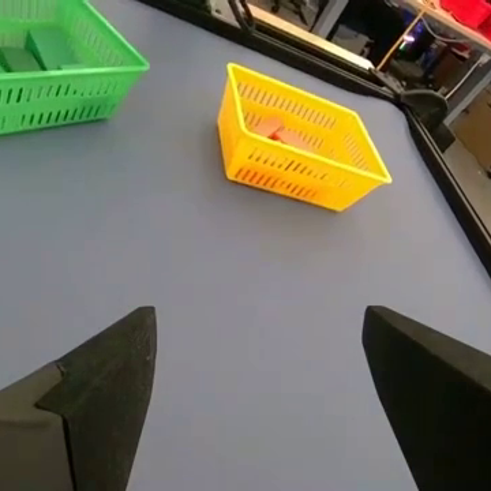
Operator: Would the yellow tray @ 303,137 be too far for the gripper if its fingertips can move just 700 millimetres?
a: Yes b: No
Robot: b
Operator: With respect to the green tray @ 12,62, what is the relative position of the yellow tray @ 303,137 along the camera's left/right, up/down and forward/back axes?
a: 250 millimetres to the right / 31 millimetres up / 112 millimetres forward b: 250 millimetres to the left / 31 millimetres down / 112 millimetres forward c: 250 millimetres to the left / 31 millimetres up / 112 millimetres forward d: 250 millimetres to the right / 31 millimetres down / 112 millimetres forward
Robot: d
